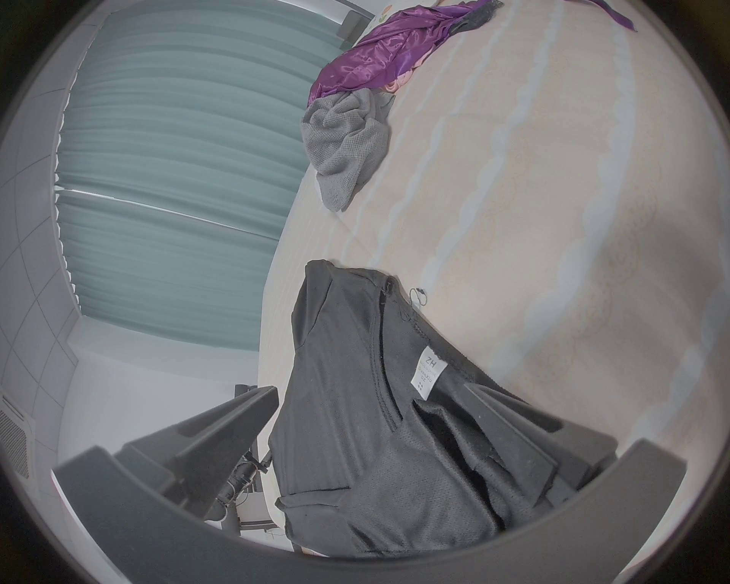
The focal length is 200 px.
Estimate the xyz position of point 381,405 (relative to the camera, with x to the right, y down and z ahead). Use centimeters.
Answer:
(1.3, 8.8, 14.0)

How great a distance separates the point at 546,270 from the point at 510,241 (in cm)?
2.7

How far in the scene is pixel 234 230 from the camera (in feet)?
4.44

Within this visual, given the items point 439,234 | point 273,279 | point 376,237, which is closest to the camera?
point 439,234

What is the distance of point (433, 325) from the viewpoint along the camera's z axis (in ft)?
0.43

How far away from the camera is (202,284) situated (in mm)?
1537

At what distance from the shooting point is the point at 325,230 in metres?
0.38

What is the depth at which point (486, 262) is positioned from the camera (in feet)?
0.35

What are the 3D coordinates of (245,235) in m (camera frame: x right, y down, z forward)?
(-0.971, -0.457, 1.417)

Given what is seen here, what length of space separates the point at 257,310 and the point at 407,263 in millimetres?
2174

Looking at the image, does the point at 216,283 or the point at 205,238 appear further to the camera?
the point at 216,283

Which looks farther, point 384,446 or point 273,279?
point 273,279

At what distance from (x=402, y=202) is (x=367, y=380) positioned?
17.3 cm

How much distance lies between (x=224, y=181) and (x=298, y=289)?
1309 mm

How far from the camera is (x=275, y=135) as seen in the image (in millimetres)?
1028

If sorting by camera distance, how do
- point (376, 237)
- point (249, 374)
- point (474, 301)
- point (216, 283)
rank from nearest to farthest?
point (474, 301), point (376, 237), point (216, 283), point (249, 374)

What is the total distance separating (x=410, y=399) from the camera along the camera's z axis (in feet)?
0.41

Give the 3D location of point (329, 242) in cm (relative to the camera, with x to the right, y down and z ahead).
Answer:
(-6.4, -8.9, 34.2)

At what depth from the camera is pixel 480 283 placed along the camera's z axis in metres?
0.11

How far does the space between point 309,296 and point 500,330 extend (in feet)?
0.89

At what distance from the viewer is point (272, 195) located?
1.29m

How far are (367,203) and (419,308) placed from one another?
0.17m

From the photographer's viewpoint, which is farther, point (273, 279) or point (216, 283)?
point (216, 283)
